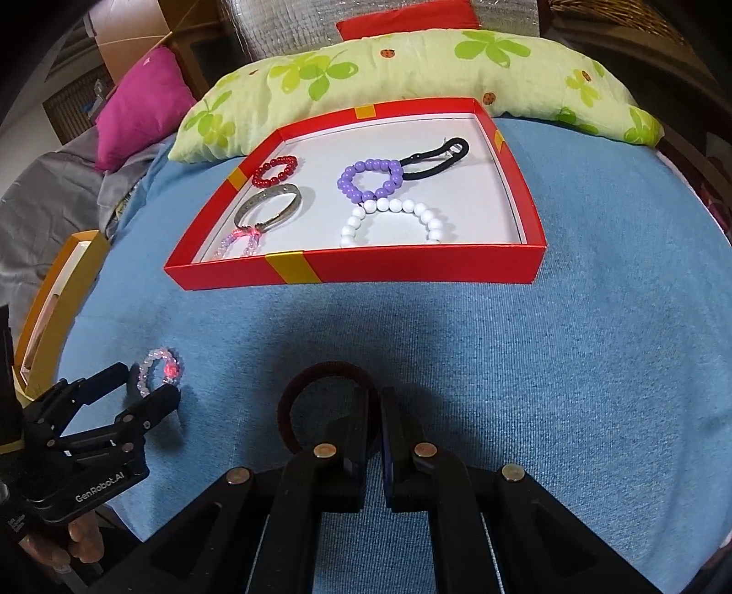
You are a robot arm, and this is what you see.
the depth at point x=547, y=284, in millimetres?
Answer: That's 136 mm.
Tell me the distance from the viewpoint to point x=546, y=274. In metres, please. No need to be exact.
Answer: Estimated at 0.14 m.
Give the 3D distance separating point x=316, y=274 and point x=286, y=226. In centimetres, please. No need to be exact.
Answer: Roughly 7 cm.
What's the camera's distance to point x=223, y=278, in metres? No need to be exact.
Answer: 0.18 m or so.
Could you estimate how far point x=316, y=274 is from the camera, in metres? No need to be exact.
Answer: The depth is 0.16 m.
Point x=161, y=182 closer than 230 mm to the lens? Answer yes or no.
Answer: No
